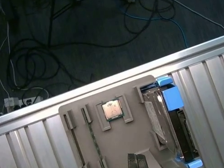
Of the grey parts tray at x=122, y=141 and the floor at x=68, y=36, which is a longer way from the camera? floor
Which has more distance from the camera: the spot at x=90, y=123 or the disk at x=168, y=118? spot at x=90, y=123
is the spot at x=141, y=10 closer than 300 cm to the camera
True or false? true
dist the spot at x=141, y=10 to the grey parts tray at x=122, y=141? Use cm. Number only. 105.4
distance the spot at x=6, y=131 and the disk at x=168, y=118
Use cm. Number only. 32.7
Is the spot at x=122, y=17 farther from the camera than the spot at x=6, y=131, or is it the other way around? spot at x=122, y=17
